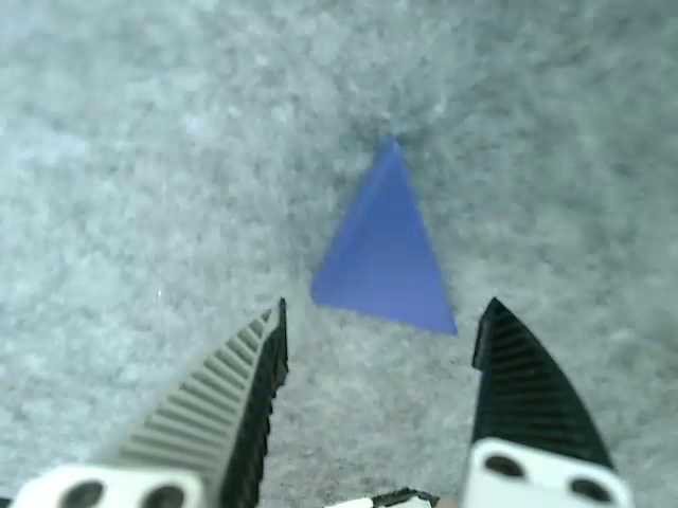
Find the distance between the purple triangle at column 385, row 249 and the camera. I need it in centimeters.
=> Its depth is about 12.6cm.
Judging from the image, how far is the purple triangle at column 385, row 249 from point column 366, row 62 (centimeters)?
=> Around 4.7cm, point to point.
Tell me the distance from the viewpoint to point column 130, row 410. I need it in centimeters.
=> I'd say 16.2cm.
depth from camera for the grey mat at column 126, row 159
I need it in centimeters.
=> 11.0cm.
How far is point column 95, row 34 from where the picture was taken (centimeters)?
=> I'd estimate 9.3cm.
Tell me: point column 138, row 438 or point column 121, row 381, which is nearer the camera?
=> Point column 138, row 438, by the look of it.
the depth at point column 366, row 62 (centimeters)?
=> It's about 10.2cm away.
